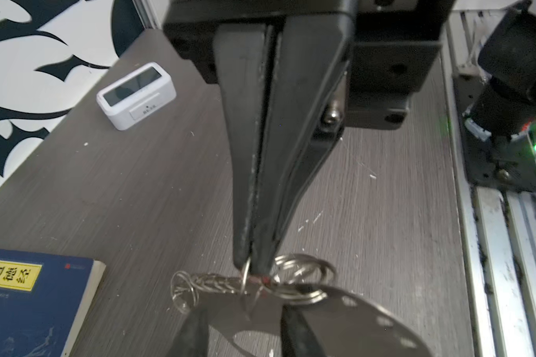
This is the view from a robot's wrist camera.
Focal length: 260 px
Q: How far must I push the gripper forward so the fingertips line up with the book?
A: 13.7 cm
Q: The gripper must shift which way to line up with the book, left or right?
A: Left
Q: Tell me whether the book is above or below the gripper axis in the wrist view, and how far.
A: Down by 21.0 cm
